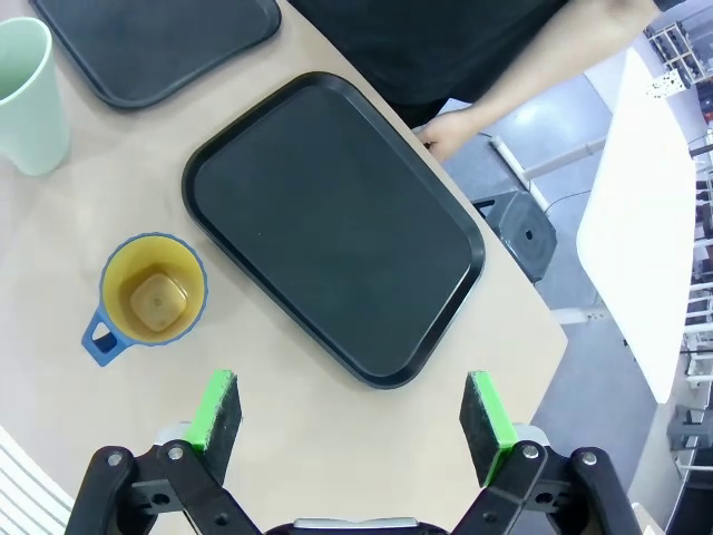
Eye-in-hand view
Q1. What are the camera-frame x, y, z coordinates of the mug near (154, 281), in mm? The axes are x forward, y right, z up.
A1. [351, -193, -4]

